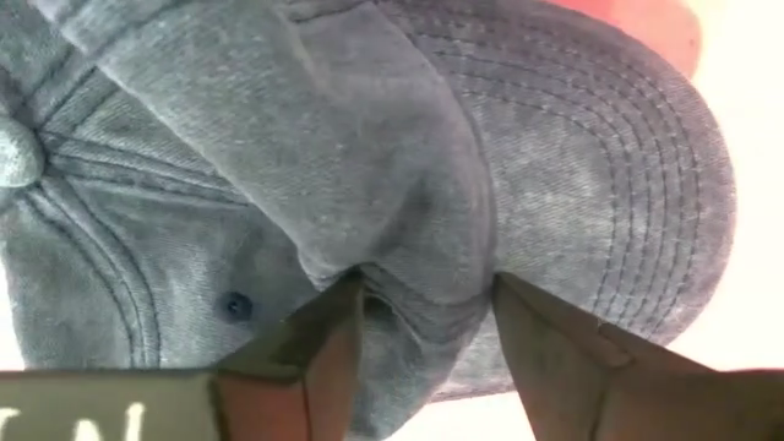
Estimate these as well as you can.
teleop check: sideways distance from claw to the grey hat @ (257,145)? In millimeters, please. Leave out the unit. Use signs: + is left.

+42

